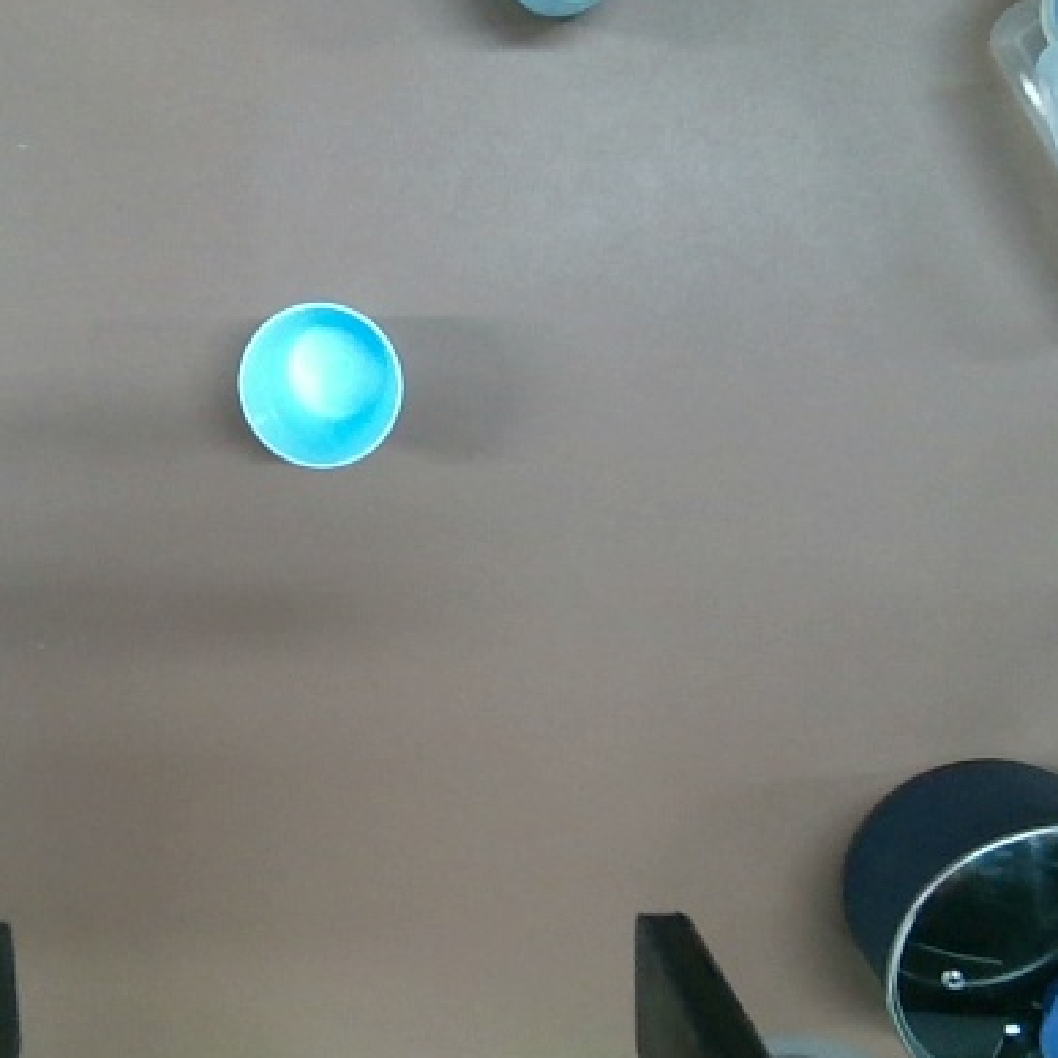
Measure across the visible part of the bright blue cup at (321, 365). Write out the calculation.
Physical size ≈ 8.2 cm
Edge pixels: (321, 304), (321, 467)
Size in the image = 467 - 304 = 163 px
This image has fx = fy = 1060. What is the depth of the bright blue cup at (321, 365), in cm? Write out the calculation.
Depth = focal length · physical size / size in the image = 1060 · 8.2 / 163 = 53.3 cm
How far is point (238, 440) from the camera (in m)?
0.583
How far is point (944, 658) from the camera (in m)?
0.593
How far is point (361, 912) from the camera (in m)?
0.656
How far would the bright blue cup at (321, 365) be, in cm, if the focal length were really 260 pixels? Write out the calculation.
Depth = focal length · physical size / size in the image = 260 · 8.2 / 163 = 13.1 cm
